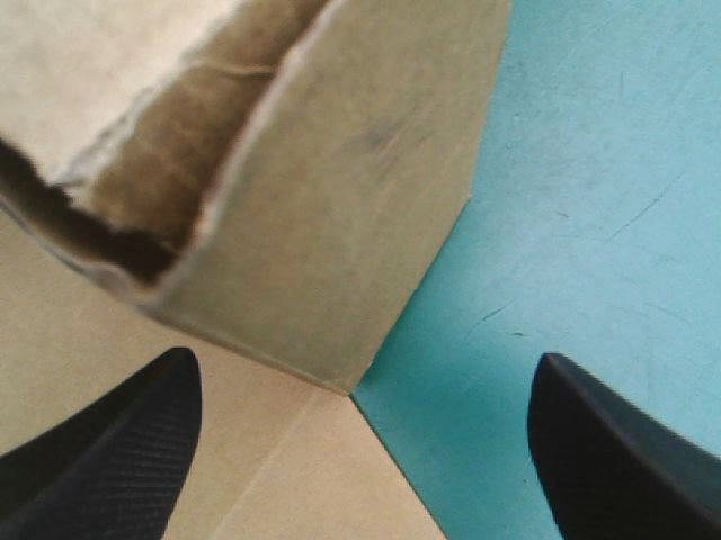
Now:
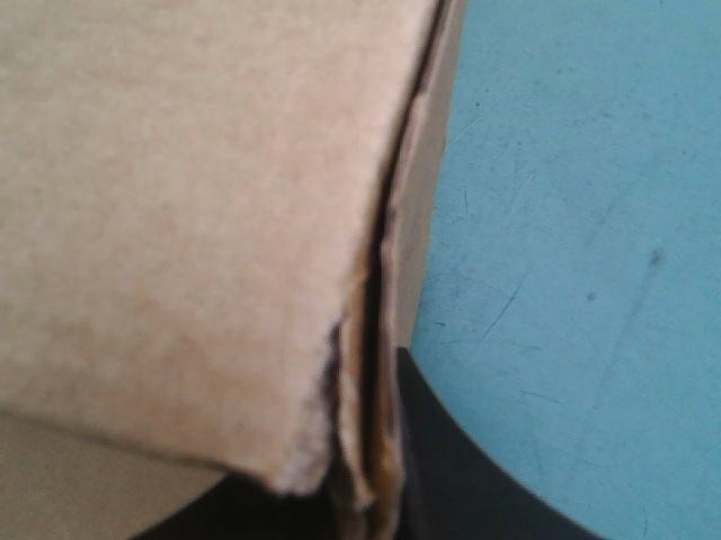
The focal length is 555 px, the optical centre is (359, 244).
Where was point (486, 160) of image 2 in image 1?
[655, 38]
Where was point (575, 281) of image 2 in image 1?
out of view
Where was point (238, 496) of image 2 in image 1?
on the gripper
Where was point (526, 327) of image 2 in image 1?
[666, 235]
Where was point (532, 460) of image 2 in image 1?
[642, 378]
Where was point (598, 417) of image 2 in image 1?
out of view
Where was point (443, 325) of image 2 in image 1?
[566, 217]
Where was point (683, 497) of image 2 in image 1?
out of view
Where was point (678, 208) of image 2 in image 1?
out of view
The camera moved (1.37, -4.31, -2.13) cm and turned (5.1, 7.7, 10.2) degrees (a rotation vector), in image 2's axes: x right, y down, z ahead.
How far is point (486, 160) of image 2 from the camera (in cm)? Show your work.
Same point in image 1: (655, 38)
Lens distortion: small
Corrected for the turn = (655, 38) rotated by (-5.1, -7.7, -10.2) degrees = (526, 64)
Parallax in y = 64 - 160 = -96 px
Pixels from centre = 64 - 244 = -180 px
Depth = (focal length * move down - pixels from centre * move ahead) / parallax = (555 * (-4.31) - (-180) * (-2.13)) / (-96) = (-2392.05 - 383.4) / (-96) = -2775.45 / (-96) = 28.9 cm
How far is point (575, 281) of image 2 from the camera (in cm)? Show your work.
Same point in image 1: out of view, so can't triangulate
Depth by eye ~ 27.7 cm
